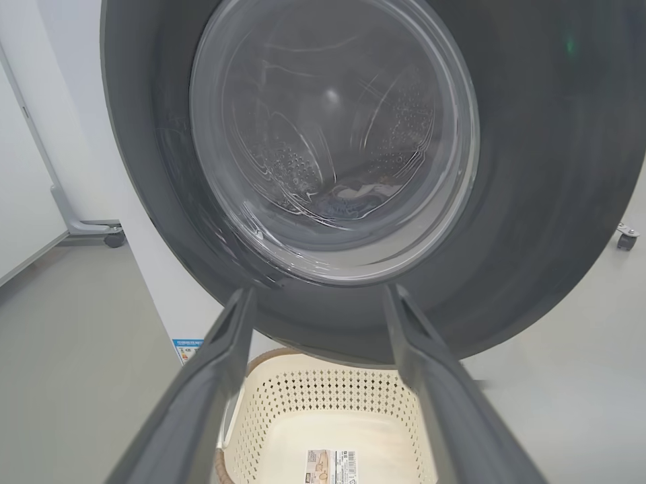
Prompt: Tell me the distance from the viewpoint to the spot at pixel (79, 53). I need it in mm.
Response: 364 millimeters.

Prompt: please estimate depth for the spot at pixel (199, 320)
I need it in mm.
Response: 538 millimeters.

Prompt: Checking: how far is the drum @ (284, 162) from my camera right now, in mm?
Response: 458 millimeters.

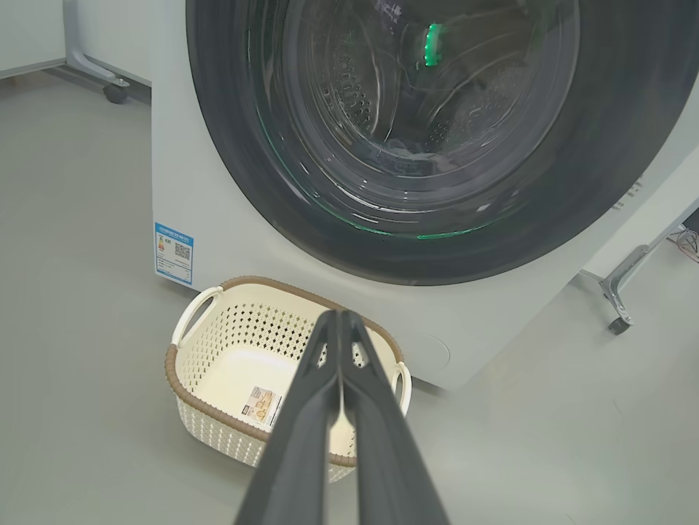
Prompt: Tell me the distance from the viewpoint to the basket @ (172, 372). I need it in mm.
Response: 382 millimeters.

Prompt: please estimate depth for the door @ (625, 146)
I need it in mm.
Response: 355 millimeters.

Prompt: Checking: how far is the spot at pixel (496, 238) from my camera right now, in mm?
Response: 435 millimeters.

